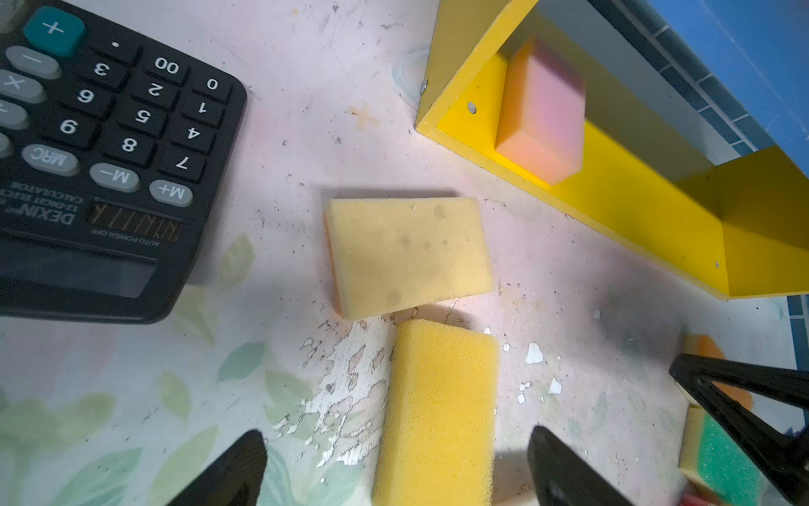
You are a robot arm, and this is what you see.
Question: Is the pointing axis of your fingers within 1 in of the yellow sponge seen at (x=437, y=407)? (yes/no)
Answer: no

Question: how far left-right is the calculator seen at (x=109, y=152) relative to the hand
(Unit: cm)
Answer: Approximately 12.8 cm left.

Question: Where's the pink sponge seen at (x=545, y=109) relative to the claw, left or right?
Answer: right

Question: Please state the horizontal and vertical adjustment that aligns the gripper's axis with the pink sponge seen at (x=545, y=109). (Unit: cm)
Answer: To line the gripper up with the pink sponge seen at (x=545, y=109) in its own frame, it should move 12.9 cm right and 9.8 cm up.

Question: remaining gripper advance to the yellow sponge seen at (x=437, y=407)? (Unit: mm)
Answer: 61 mm forward.

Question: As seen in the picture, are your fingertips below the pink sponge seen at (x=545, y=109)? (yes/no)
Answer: Yes.

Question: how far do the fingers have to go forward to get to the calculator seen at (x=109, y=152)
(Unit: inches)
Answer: The calculator seen at (x=109, y=152) is 3.2 in ahead.

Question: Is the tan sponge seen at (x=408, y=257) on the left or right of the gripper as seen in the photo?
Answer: Pretty sure it's right.

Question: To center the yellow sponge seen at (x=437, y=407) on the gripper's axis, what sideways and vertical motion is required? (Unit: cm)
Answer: It's 2.9 cm right and 5.8 cm down in the gripper's frame.

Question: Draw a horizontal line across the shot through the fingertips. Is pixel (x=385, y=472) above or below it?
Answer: In the shot, pixel (x=385, y=472) is below the fingertips.

